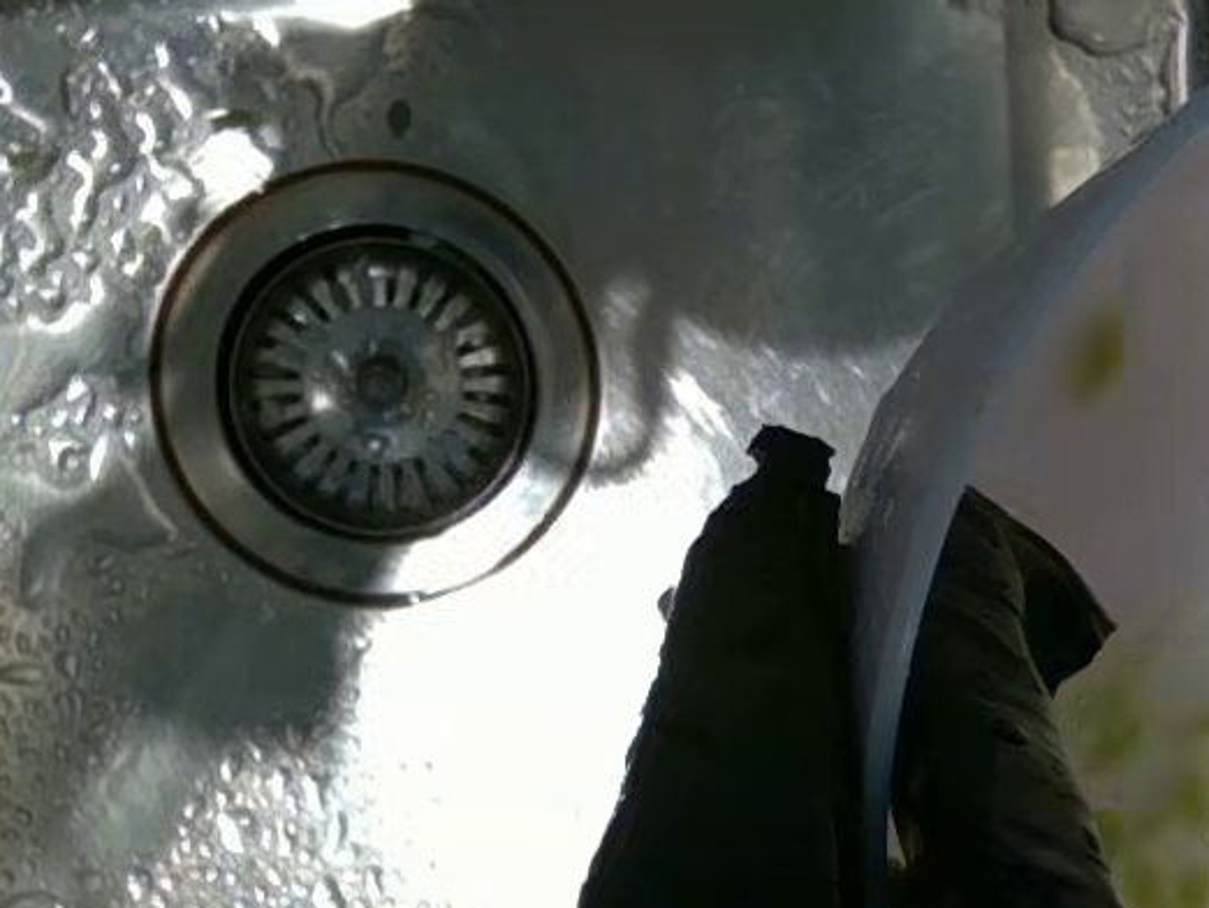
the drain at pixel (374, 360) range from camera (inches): 15.4
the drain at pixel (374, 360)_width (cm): 11.0
